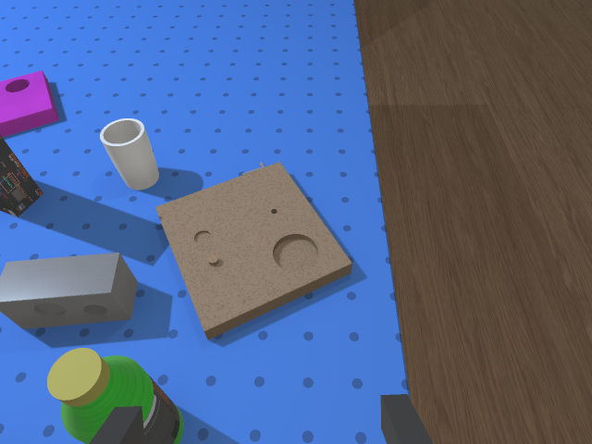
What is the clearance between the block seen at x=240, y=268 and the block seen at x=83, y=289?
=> around 1.8 inches
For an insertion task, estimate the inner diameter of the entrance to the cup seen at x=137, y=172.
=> around 1.7 inches
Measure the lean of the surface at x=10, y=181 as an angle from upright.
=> around 0 degrees
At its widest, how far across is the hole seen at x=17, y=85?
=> around 1.4 inches
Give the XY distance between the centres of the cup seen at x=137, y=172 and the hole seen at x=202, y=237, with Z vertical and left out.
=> around 6.0 inches
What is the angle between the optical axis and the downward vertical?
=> around 39 degrees
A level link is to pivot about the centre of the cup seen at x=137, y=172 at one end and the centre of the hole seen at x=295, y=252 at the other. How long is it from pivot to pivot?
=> around 9.6 inches
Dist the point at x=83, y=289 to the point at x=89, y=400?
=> around 6.5 inches
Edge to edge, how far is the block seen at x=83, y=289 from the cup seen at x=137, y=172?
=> around 5.3 inches
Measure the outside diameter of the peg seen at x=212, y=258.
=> around 0.4 inches
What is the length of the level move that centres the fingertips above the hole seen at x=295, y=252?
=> around 8.6 inches
